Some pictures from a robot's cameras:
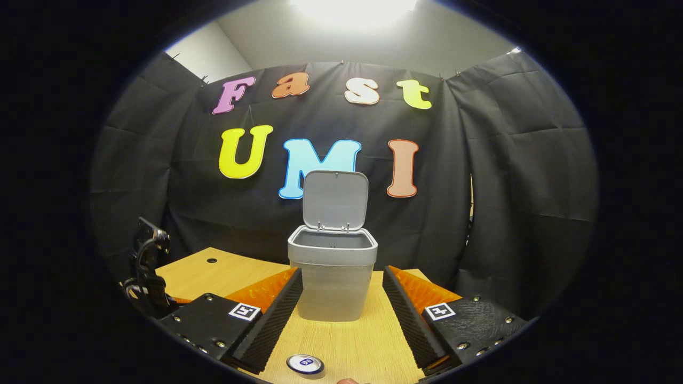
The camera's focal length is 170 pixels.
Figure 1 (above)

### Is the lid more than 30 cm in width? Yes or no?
No.

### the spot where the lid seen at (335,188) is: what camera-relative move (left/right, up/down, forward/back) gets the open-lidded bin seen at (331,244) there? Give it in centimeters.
Right: 1.6 cm; up: 20.0 cm; back: 3.0 cm.

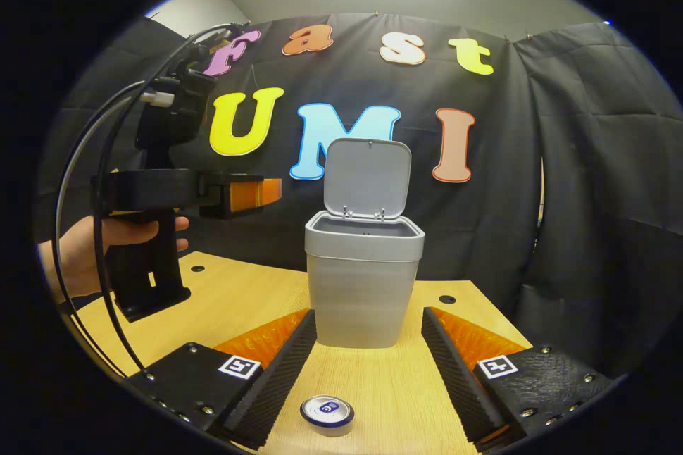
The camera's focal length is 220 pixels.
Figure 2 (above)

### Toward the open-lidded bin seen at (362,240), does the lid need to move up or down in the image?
Down.

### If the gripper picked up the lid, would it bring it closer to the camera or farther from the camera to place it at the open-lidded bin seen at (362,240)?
Closer.

